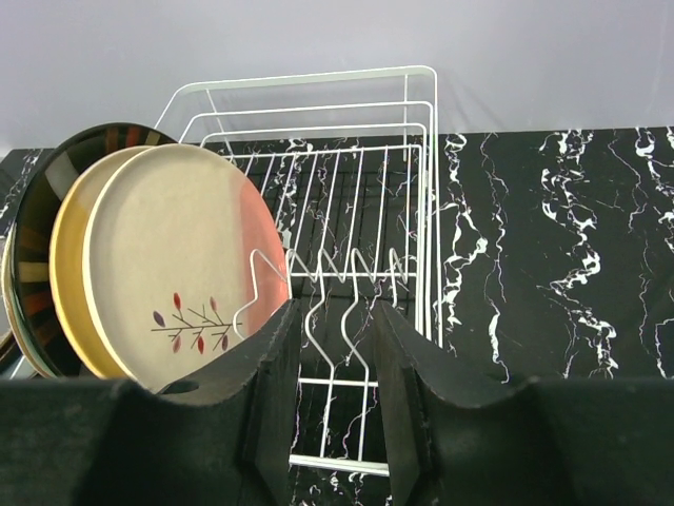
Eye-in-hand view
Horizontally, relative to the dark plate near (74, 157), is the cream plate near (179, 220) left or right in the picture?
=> right
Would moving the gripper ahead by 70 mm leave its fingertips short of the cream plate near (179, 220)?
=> yes
